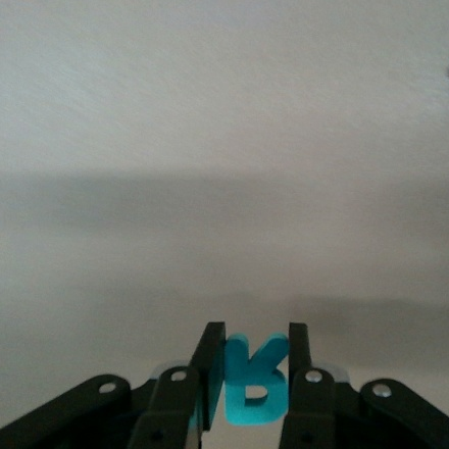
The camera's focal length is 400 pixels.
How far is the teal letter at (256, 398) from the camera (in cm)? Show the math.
Real span ≈ 2.9 cm
Edges: (256, 352), (256, 425)
Span in pixels = 425 - 352 = 73 px
Distance from the camera = focal length · real span / span in pixels = 400 · 2.9 / 73 = 15.9 cm
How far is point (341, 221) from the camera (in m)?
0.202
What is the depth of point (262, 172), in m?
0.201
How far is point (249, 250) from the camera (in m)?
0.209
